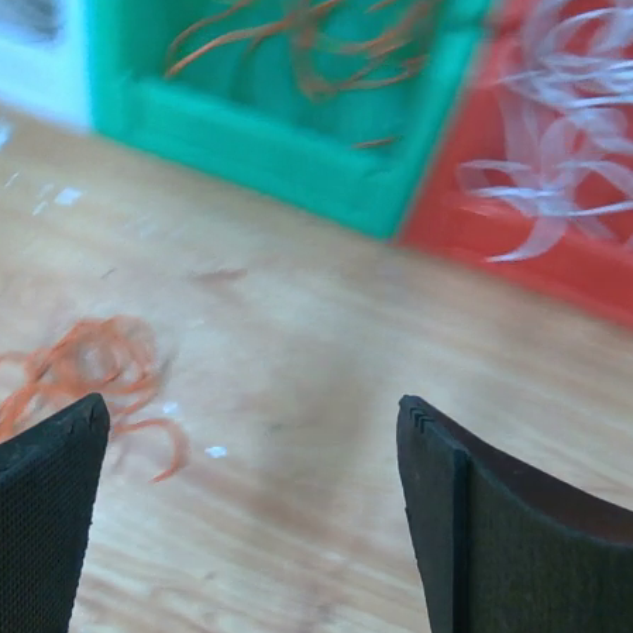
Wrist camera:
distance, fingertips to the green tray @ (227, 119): 11cm.
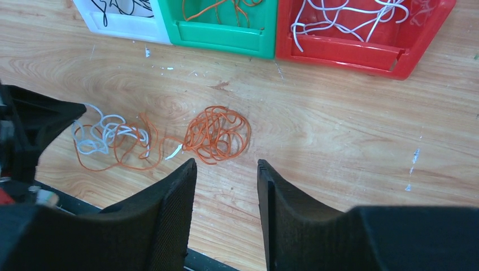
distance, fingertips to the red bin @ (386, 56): 17cm.
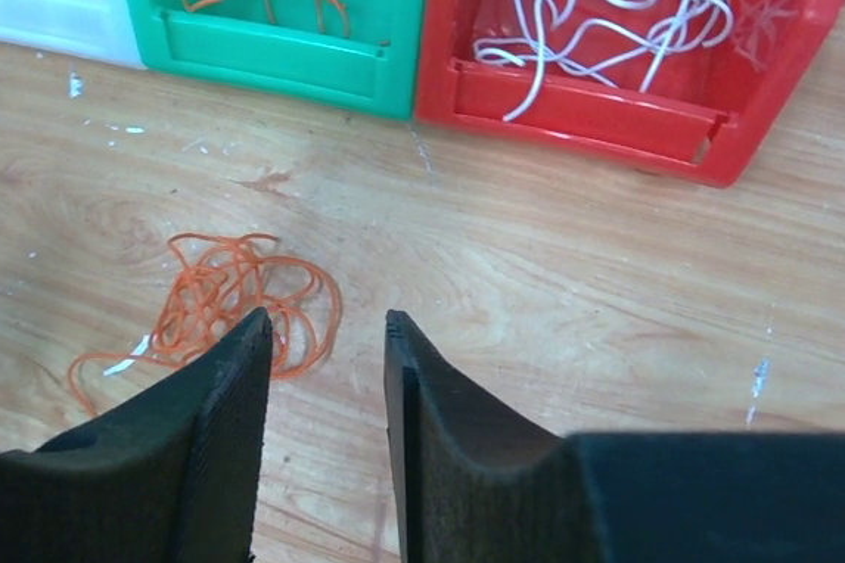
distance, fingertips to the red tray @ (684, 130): 15cm.
